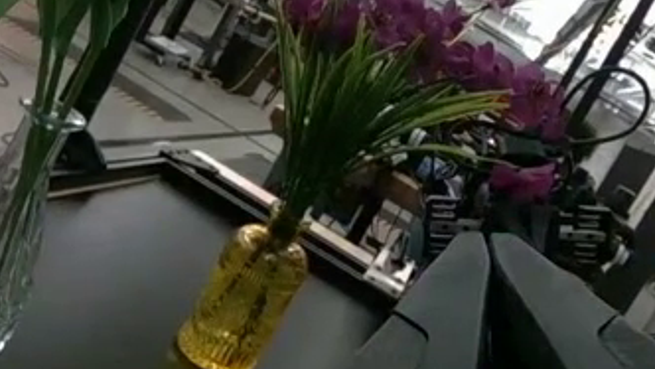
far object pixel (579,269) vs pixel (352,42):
pixel (579,269)
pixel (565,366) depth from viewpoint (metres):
0.063
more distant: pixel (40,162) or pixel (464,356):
pixel (40,162)
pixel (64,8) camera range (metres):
0.338
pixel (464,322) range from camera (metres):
0.072
